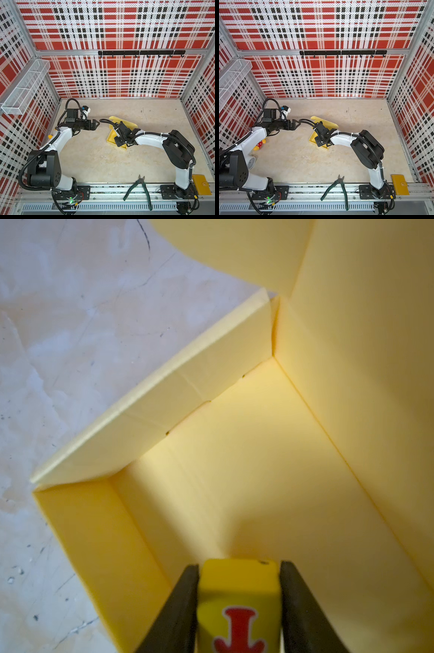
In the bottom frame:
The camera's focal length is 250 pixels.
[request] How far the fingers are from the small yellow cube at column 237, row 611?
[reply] Looks like 1.4 cm.
